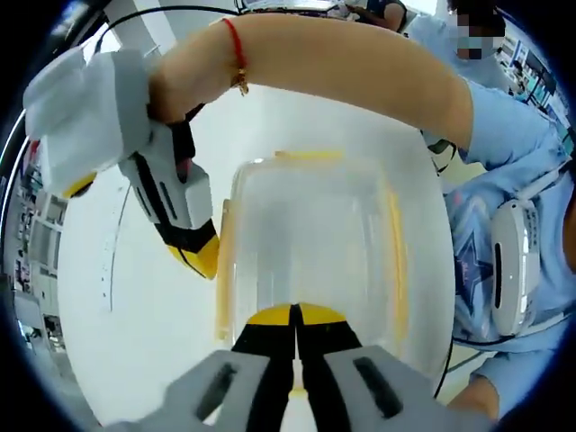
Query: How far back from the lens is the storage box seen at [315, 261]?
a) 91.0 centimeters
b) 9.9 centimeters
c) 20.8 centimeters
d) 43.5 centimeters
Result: c)
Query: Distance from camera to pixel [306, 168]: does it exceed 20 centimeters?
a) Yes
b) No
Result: a)
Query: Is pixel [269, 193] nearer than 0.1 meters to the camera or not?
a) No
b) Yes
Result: a)
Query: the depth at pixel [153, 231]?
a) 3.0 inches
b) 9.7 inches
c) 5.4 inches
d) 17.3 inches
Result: b)
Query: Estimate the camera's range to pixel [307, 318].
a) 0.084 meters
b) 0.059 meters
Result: a)
